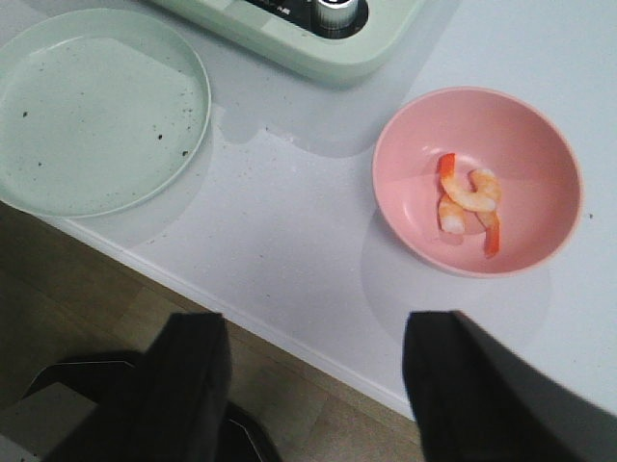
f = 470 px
Q: how far apart point <373, 345> and point <478, 423>
In m, please. Just the number.
A: 0.254
Q: Quick check: how far is point <417, 203> from point <563, 129> (m)? Just the number.
A: 0.147
Q: Checking: how far is point <373, 345> from my camera right now (m)? Just the number.
A: 0.329
Q: what is distance of point <417, 203> to the camera
In m, please. Just the number.
A: 0.350
Q: Between point <424, 193> and point <423, 147>, what's the distance (m)? Just the number.
A: 0.035
